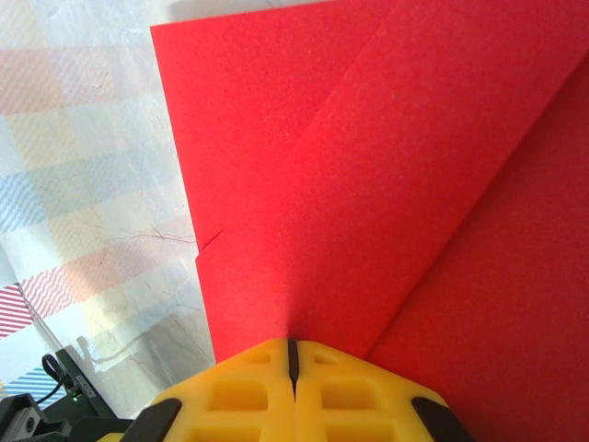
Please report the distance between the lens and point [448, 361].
Approximately 6.4 cm.
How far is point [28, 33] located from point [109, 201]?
Close to 7.3 cm.
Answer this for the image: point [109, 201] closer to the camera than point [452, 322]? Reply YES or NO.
NO.
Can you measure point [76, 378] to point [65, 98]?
About 38.3 cm.
